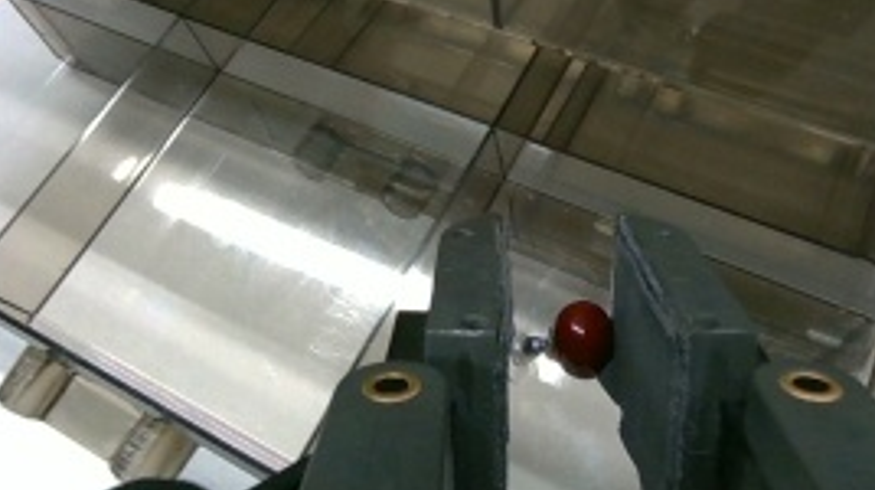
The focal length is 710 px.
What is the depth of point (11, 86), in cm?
21.4
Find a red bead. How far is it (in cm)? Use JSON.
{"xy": [582, 331], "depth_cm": 9.4}
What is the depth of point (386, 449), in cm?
6.0
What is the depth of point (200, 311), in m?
0.171
